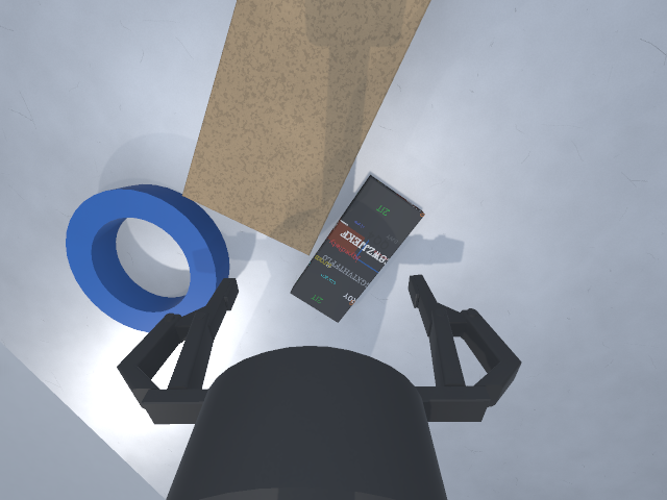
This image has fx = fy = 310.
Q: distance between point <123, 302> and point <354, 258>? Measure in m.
0.184
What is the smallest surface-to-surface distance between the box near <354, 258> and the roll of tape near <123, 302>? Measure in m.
0.053
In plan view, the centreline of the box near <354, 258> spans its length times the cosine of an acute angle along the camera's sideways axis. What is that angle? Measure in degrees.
57
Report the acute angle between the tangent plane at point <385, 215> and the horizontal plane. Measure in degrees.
0
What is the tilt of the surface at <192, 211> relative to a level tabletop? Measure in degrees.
90
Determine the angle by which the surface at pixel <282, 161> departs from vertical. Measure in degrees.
90
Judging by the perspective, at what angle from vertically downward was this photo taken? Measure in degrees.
21
